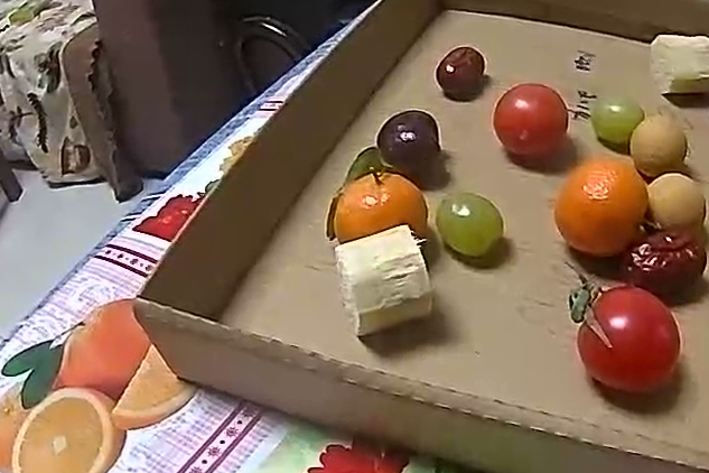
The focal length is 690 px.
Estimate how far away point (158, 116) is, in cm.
143.7
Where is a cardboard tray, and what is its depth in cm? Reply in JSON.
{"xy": [261, 257], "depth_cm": 26.6}
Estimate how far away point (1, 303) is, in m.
1.443
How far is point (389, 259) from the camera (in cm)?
21.9
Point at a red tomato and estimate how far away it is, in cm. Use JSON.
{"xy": [628, 343], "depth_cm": 19.5}
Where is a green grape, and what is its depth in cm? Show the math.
Pixel: (467, 221)
Edge pixels: (443, 199), (492, 247)
Size in pixels = sqrt((492 - 443)**2 + (247 - 199)**2) = 69 px
Physical size ~ 2.5 cm
Distance from the camera = focal length * physical size / size in pixels = 690 * 2.5 / 69 = 25.0 cm
